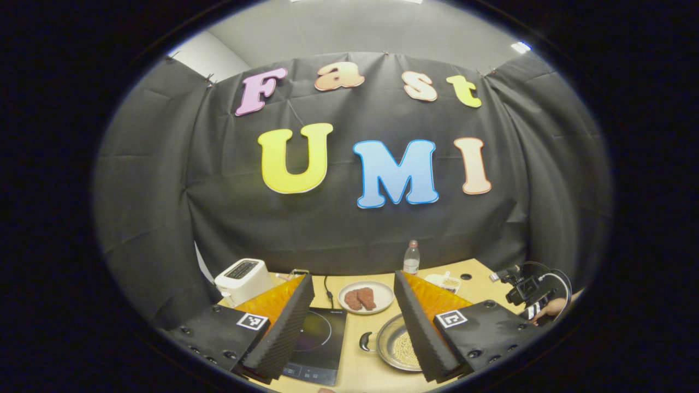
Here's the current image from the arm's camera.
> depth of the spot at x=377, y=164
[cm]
approx. 68.1 centimeters
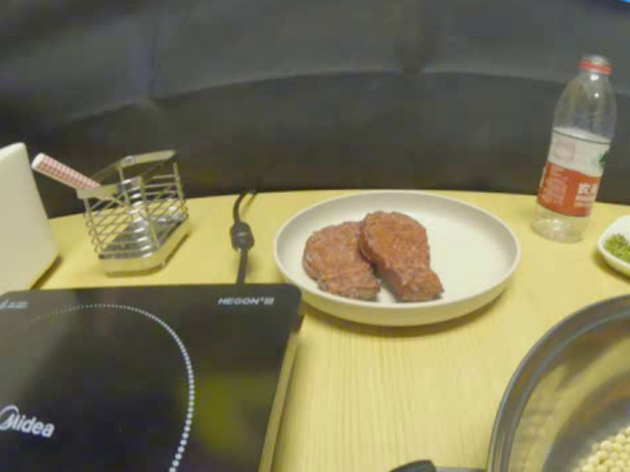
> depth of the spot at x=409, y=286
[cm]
approx. 30.5 centimeters
